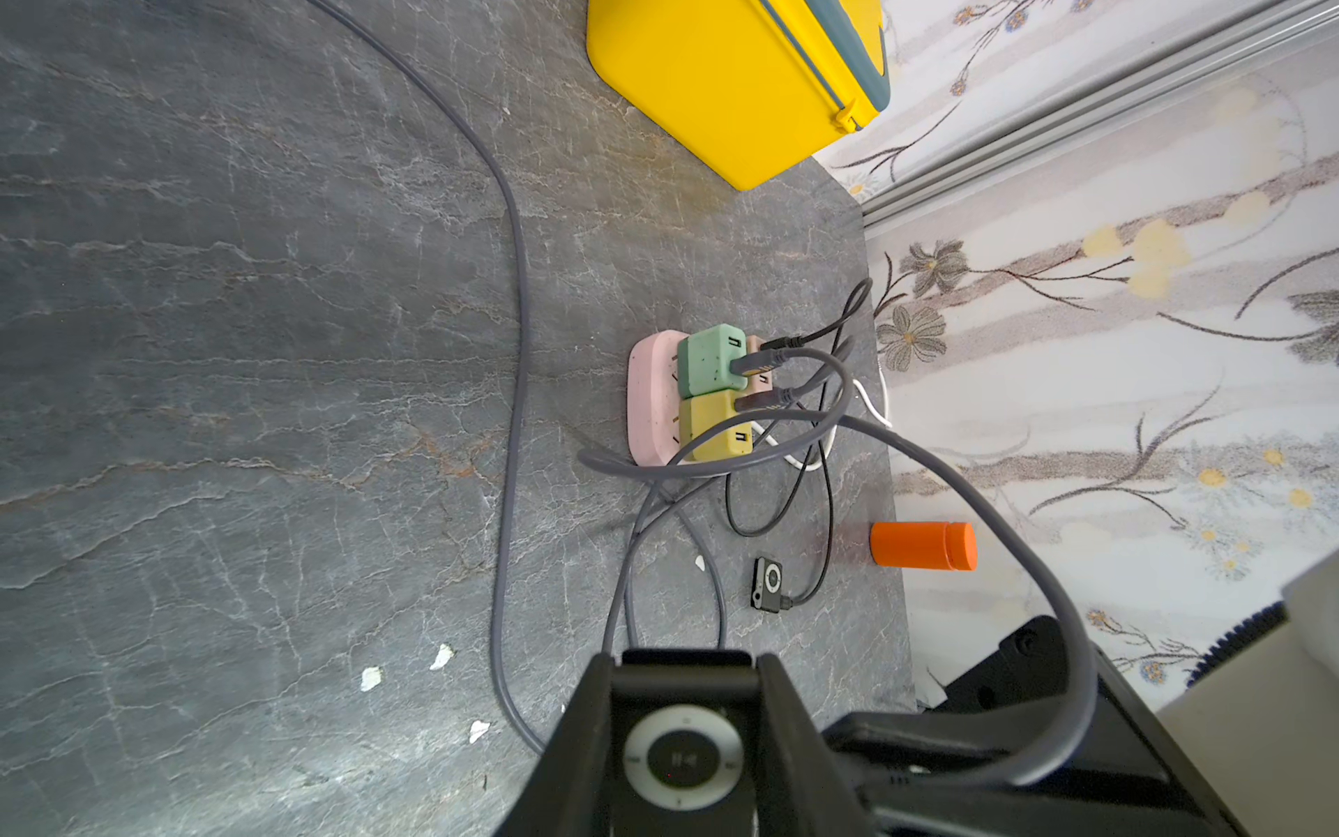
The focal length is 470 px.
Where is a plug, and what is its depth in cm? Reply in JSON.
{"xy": [713, 347], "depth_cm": 31.5}
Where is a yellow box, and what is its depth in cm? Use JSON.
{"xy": [760, 79], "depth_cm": 36.1}
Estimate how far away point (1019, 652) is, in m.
0.160
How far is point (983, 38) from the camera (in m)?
0.544
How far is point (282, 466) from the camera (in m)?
0.195
